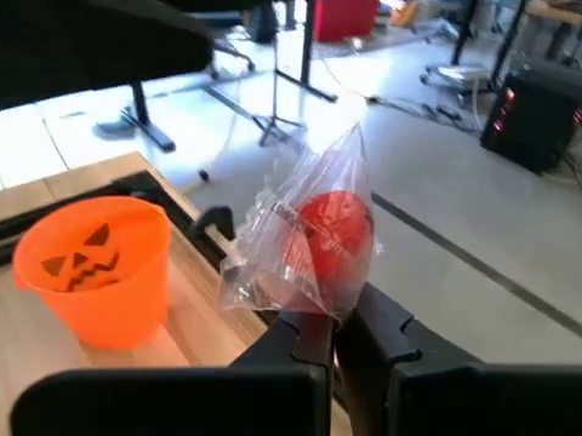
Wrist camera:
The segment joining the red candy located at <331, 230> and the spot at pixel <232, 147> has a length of 2.5 m.
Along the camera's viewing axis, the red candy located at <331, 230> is 0.1 m out.
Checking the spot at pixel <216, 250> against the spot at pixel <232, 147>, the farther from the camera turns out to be the spot at pixel <232, 147>.
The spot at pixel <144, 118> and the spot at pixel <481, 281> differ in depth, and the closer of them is the spot at pixel <481, 281>.
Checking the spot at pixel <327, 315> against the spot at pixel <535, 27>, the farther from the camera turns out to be the spot at pixel <535, 27>.
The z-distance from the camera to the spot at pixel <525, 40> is 2.7 m.
